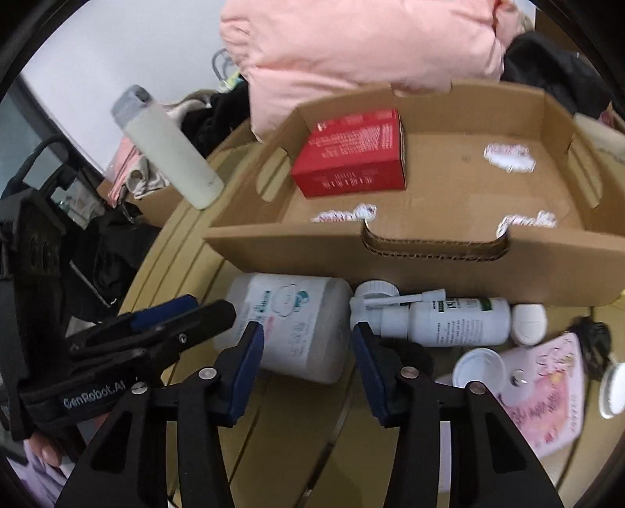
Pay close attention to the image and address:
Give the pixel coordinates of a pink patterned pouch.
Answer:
[547, 395]

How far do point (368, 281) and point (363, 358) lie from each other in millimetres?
55

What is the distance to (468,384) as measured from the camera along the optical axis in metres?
0.065

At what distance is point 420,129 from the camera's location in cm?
21.9

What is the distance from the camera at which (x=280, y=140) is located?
8.91 inches

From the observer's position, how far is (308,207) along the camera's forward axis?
8.99 inches

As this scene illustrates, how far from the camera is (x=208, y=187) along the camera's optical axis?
1.046 ft

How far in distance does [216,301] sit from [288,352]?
49 millimetres

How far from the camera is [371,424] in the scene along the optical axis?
0.116 meters

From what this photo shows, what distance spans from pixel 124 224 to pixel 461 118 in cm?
84.9

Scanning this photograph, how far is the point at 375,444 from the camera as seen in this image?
0.352 ft

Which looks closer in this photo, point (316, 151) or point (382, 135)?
point (382, 135)

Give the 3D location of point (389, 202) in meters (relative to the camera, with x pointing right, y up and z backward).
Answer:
(0.068, 0.053, -0.191)

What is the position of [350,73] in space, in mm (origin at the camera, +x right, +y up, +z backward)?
(48, 220, -208)

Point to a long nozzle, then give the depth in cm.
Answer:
(416, 298), 11.9 cm

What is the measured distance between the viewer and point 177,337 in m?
0.099

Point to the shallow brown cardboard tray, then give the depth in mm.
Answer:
[430,250], 101 mm

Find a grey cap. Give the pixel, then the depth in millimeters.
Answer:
(133,105), 185 millimeters

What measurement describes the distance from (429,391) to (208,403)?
0.072 meters

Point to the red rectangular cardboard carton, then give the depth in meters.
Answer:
(352, 152), 0.190 meters

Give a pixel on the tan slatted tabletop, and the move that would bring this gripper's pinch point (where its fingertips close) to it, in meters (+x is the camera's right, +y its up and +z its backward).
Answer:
[274,430], offset (-0.025, -0.076, -0.006)

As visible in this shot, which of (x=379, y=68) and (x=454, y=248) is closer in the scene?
(x=454, y=248)

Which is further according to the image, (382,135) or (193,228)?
(193,228)
